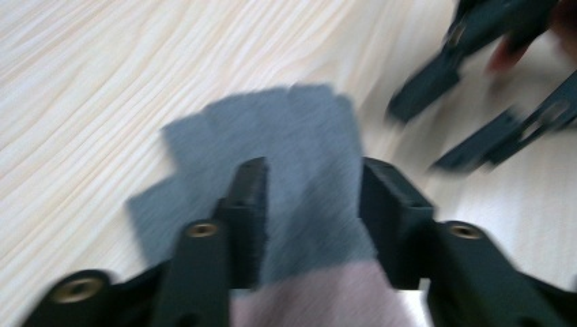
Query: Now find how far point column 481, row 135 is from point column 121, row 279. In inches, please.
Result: 6.5 in
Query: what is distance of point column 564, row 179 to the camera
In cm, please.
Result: 17.0 cm
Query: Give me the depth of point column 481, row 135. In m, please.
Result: 0.121 m
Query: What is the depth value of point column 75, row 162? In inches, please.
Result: 6.2 in
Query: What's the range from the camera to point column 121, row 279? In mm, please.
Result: 130 mm
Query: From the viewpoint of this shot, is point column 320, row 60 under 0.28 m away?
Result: yes
